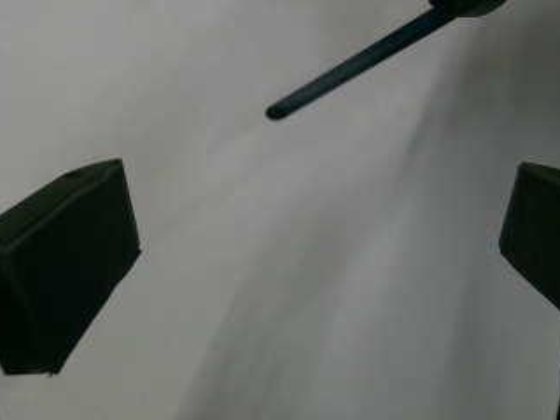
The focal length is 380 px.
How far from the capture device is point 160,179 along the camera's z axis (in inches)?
7.20

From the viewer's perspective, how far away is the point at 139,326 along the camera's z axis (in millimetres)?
156

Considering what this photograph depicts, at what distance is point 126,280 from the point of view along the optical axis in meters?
0.163

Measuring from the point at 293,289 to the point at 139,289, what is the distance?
0.065m

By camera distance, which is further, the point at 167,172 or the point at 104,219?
the point at 167,172

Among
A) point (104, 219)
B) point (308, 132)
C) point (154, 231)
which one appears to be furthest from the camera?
point (308, 132)

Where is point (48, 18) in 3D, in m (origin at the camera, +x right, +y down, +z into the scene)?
(-0.134, -0.111, 0.225)

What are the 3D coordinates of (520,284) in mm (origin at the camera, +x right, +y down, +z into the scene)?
(108, 33, 164)

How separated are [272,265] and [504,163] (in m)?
0.130

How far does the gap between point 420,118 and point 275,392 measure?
5.97 inches

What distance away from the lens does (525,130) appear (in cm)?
19.7

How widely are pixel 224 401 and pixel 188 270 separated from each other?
5.4 centimetres

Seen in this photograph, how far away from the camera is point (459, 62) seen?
8.48 inches

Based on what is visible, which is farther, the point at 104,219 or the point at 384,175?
the point at 384,175

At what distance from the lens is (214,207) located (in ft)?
0.581

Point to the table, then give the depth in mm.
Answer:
[189,86], 205 mm

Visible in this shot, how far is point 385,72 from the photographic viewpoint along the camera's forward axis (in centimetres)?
21.1

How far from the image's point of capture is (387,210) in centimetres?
17.7
